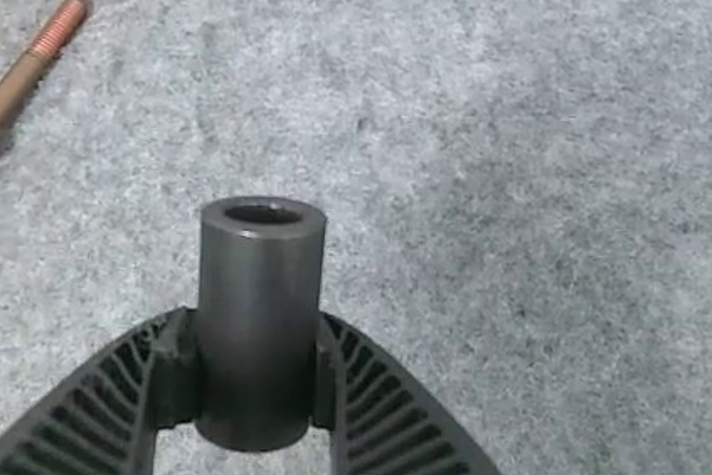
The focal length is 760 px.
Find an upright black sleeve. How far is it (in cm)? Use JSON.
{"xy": [258, 310], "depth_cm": 11.8}
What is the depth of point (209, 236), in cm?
11.9
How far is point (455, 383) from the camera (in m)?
0.23
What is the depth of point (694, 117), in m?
0.25
